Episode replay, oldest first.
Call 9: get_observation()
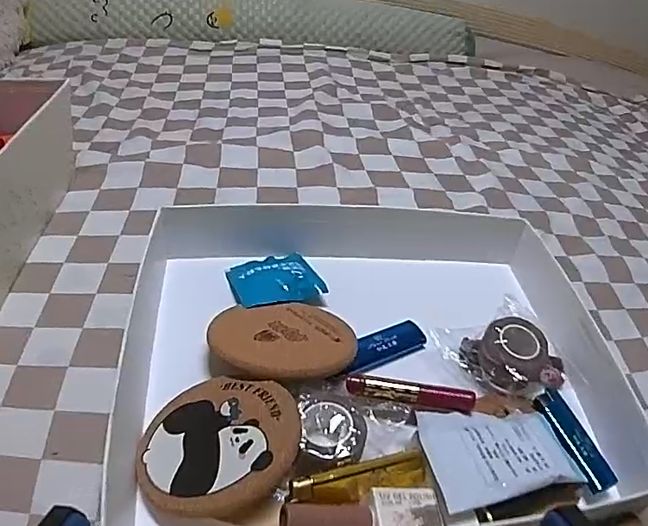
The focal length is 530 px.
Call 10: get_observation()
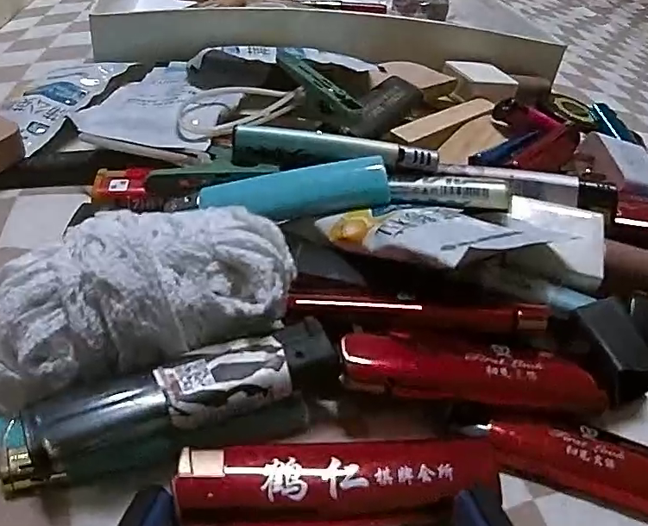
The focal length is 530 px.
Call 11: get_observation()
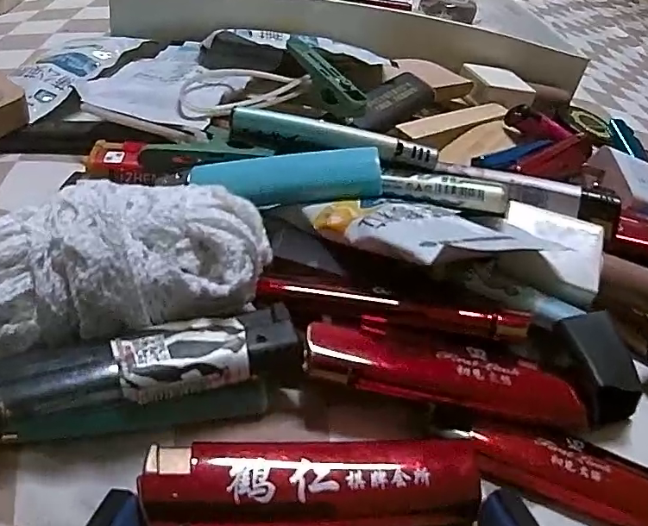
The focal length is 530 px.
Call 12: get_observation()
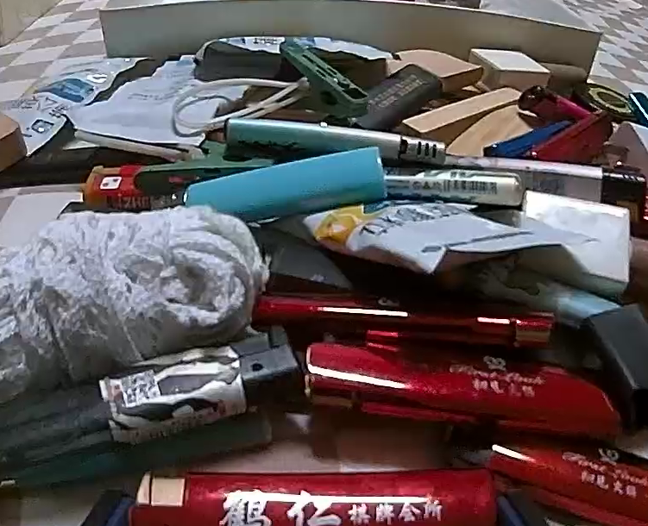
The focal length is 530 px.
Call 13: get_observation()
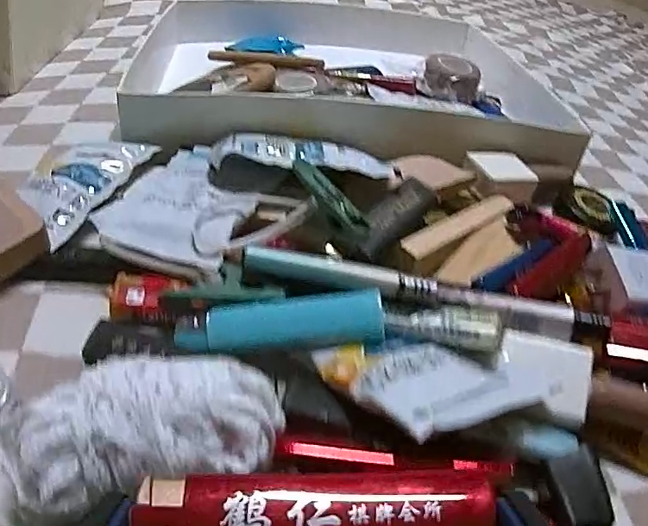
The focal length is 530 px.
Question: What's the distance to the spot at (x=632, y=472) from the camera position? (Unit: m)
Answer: About 0.181 metres

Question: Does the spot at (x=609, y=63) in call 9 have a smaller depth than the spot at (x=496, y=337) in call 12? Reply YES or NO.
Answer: NO

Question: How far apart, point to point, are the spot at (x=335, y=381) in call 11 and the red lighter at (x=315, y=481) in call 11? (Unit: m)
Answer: About 0.028 metres

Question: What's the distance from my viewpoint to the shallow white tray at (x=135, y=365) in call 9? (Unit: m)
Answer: About 0.300 metres

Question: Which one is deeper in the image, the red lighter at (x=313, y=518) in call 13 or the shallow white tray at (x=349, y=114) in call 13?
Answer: The shallow white tray

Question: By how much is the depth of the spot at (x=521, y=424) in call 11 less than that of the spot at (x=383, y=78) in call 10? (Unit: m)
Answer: 0.142 metres

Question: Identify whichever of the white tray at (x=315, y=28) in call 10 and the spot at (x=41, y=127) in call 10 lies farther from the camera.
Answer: The white tray at (x=315, y=28) in call 10

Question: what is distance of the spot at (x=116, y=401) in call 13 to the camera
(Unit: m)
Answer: About 0.136 metres

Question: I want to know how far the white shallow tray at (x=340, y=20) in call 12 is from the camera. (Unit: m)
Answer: About 0.280 metres

